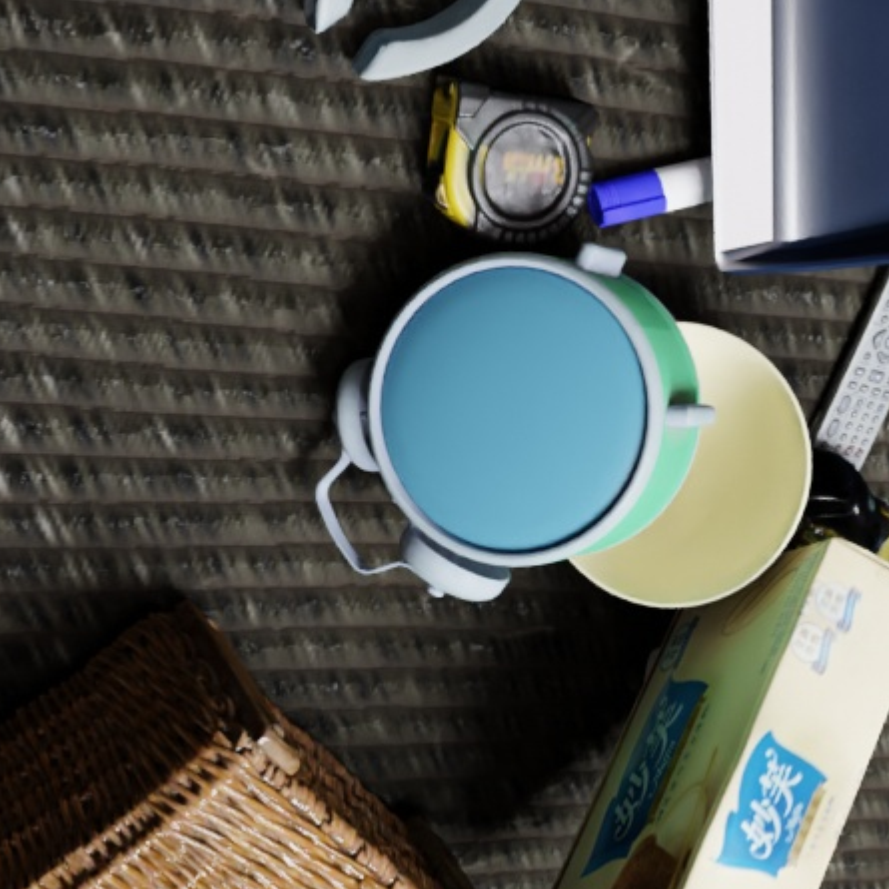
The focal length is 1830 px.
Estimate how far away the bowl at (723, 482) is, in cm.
79.0
